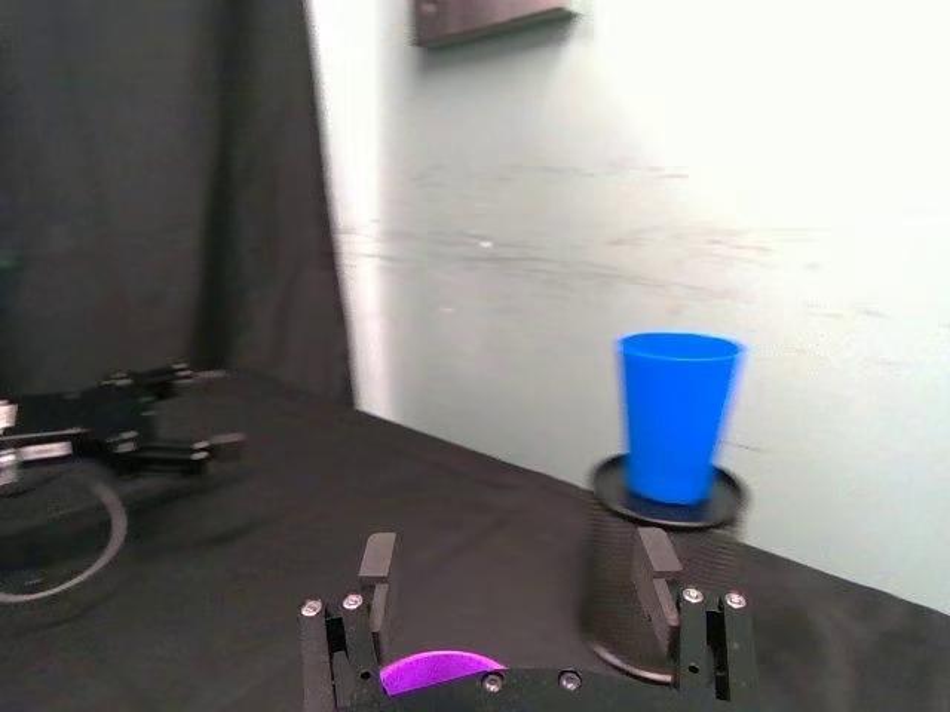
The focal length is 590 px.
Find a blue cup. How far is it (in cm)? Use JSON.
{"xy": [677, 374], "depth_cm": 28.1}
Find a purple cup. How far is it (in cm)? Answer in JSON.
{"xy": [420, 671], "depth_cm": 21.3}
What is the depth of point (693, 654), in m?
0.124
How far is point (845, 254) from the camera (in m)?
0.606
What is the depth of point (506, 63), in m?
0.817
